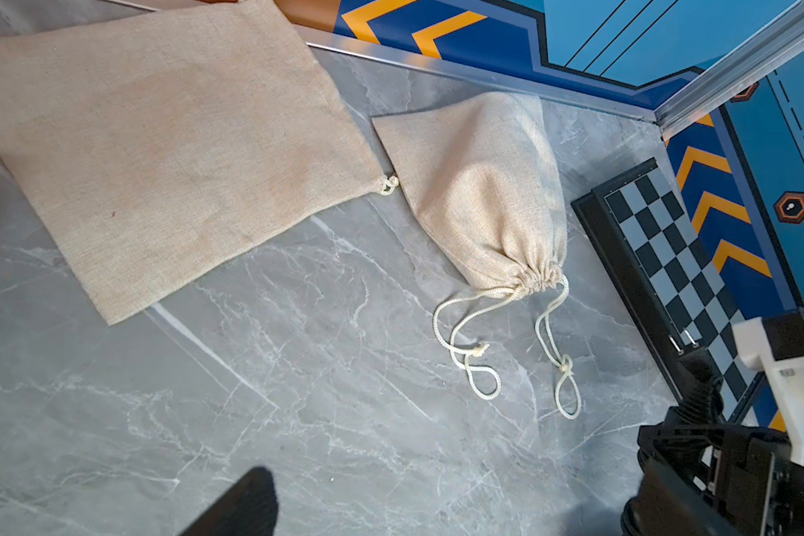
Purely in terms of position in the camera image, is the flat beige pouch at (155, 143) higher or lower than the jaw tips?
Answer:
higher
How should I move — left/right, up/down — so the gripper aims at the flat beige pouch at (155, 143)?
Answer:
left by 9.4in, then up by 0.7in
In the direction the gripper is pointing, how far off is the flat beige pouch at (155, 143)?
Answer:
around 10.3in
